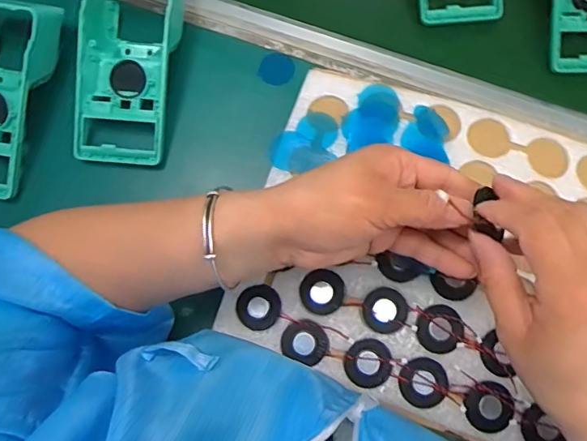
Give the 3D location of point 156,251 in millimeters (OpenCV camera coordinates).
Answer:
(-83, 19, 302)

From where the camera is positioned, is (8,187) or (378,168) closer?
(378,168)

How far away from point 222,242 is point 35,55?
305 mm

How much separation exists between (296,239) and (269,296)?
0.370 feet

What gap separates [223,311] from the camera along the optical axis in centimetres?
37.6

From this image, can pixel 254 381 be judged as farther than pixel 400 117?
No

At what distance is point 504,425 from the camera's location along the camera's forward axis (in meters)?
0.339

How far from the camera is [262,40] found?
0.490 metres

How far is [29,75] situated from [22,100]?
0.93 inches

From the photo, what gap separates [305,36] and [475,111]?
192 mm

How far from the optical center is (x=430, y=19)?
0.484 meters

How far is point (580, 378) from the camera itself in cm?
22.3

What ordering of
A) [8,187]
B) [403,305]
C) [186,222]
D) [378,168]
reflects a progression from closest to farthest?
1. [378,168]
2. [186,222]
3. [403,305]
4. [8,187]

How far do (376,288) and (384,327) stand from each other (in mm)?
29

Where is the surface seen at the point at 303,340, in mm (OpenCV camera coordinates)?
(7, 88, 361)

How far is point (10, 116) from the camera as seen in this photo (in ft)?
1.501

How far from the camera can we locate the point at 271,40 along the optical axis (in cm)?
49.1

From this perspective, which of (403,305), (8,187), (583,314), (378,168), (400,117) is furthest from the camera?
(8,187)

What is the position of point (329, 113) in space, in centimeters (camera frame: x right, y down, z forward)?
(3.0, -8.9, 40.5)

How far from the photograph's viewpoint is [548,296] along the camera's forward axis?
0.727ft

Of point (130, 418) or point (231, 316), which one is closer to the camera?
point (130, 418)

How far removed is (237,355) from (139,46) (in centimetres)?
34.6

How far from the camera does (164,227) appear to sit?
0.998 ft
